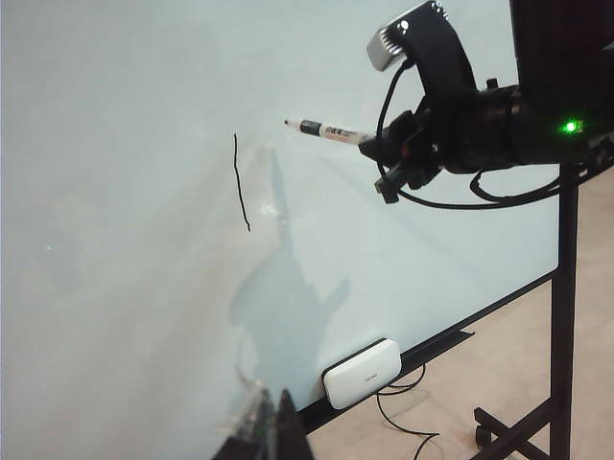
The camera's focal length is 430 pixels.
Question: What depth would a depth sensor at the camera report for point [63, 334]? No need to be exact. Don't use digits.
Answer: Forty-six centimetres.

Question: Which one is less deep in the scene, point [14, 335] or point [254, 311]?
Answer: Point [14, 335].

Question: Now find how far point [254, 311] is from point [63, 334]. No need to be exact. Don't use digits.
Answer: Twenty-one centimetres.

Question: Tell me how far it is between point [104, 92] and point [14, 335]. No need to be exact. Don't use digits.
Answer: Twenty-six centimetres.

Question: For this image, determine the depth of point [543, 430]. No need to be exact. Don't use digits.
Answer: One hundred thirty-one centimetres.

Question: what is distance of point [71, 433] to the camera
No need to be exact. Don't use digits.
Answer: Forty-nine centimetres.

